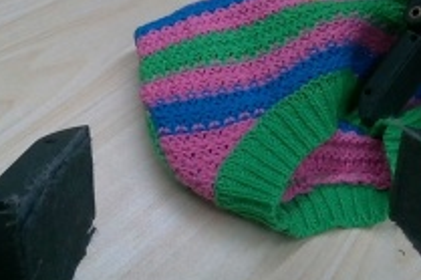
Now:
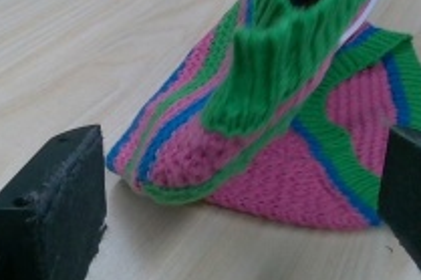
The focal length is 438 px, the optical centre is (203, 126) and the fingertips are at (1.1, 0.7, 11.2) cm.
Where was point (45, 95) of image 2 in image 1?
[122, 11]
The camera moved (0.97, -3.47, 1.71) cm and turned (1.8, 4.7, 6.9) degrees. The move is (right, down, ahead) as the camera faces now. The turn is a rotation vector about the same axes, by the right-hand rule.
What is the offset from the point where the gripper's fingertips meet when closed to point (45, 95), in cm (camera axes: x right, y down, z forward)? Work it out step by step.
Same point in image 1: (122, 11)
Lens distortion: small
Without the rotation = (122, 11) rotated by (-1.8, -4.7, -6.9) degrees = (72, 36)
Parallax in y = 36 − 95 = -59 px
Pixels from centre = 36 − 126 = -90 px
Depth = (focal length × move down − pixels from centre × move ahead) / parallax = (438 × (-3.47) − (-90) × 1.71) / (-59) = (-1519.86 − (-153.9)) / (-59) = -1365.96 / (-59) = 23.2 cm
Right of the camera = (x − centre x) × depth / focal length = (45 − 203) × 23.2 / 438 = -8.4 cm
Down from the camera = (y − centre y) × depth / focal length = (95 − 126) × 23.2 / 438 = -1.6 cm
From the fingertips = (right, down, depth) − fingertips = (-8.4, -1.6, 23.2) − (1.1, 0.7, 11.2) = (-9.5, -2.3, 12.0) cm
Is that point where the fingertips would close? no
